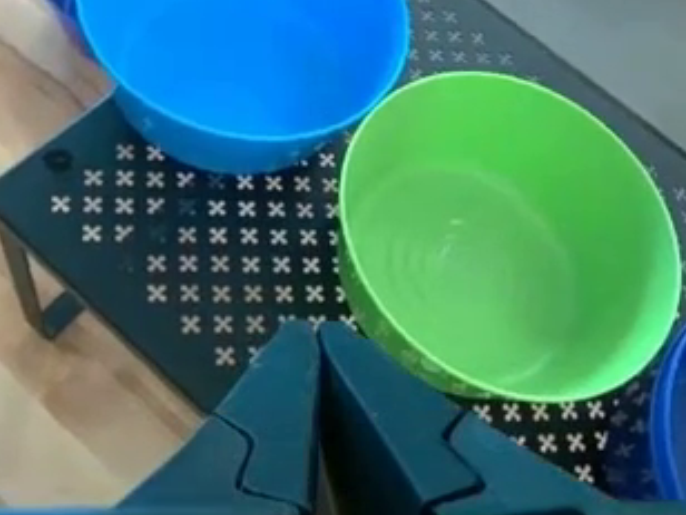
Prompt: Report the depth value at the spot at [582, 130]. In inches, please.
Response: 11

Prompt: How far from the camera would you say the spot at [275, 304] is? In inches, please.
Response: 10

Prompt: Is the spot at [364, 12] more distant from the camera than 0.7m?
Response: no

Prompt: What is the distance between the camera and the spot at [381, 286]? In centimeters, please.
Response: 27

